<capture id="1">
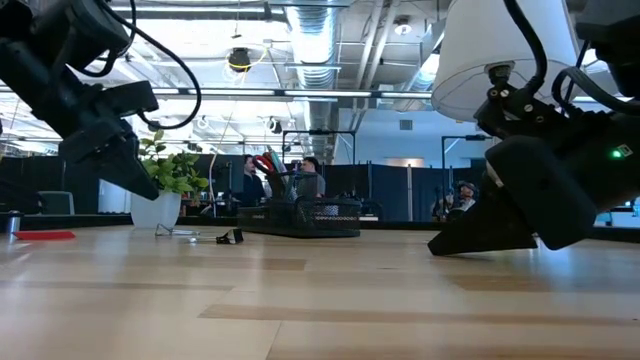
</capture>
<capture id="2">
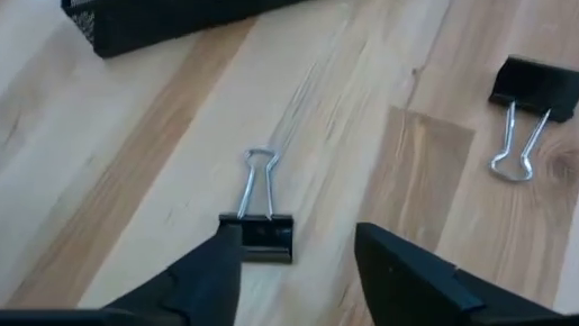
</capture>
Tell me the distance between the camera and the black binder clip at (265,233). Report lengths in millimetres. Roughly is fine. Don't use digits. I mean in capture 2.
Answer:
one hundred fifty-eight millimetres
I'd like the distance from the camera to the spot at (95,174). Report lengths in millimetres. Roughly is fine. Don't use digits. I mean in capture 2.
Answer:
one hundred eighty-five millimetres
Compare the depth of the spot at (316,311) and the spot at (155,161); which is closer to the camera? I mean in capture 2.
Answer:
the spot at (316,311)
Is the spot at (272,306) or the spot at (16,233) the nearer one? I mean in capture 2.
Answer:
the spot at (272,306)
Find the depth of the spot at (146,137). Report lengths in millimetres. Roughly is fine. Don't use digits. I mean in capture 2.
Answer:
one hundred ninety-two millimetres
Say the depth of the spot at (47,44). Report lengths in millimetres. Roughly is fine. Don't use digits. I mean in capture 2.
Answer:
two hundred thirty-four millimetres
